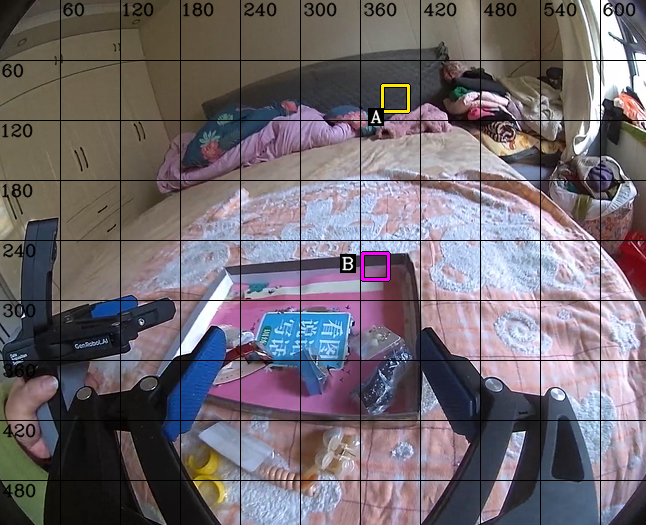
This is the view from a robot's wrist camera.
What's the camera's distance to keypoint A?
1565 millimeters

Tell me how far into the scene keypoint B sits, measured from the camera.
365 millimeters

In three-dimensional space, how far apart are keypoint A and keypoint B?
1765 millimeters

